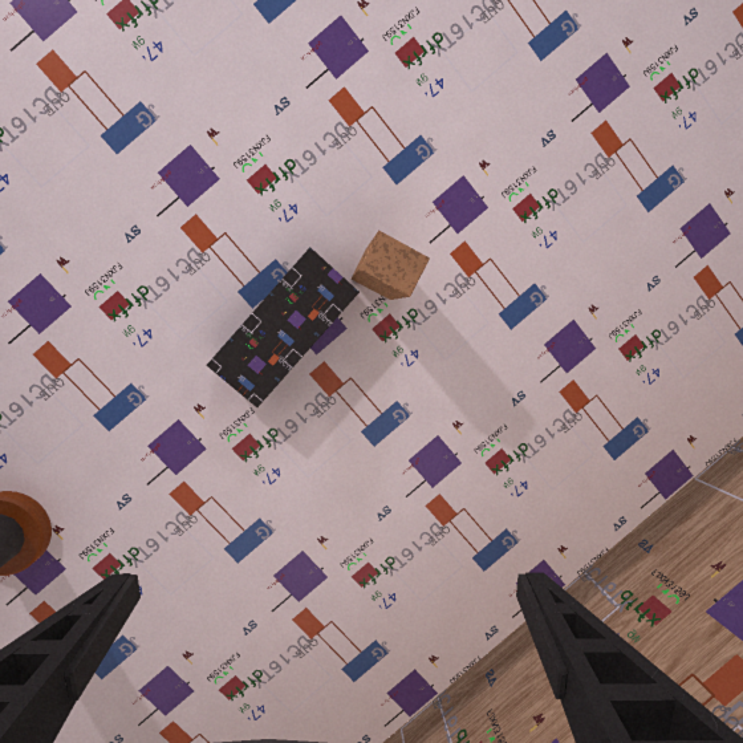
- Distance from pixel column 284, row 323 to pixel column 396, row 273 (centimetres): 14 cm
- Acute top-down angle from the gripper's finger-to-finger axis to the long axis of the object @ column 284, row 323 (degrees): 48 degrees
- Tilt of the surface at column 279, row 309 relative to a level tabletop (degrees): 0 degrees
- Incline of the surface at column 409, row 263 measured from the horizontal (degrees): 0 degrees
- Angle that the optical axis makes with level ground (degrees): 82 degrees
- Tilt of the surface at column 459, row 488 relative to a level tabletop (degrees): 0 degrees
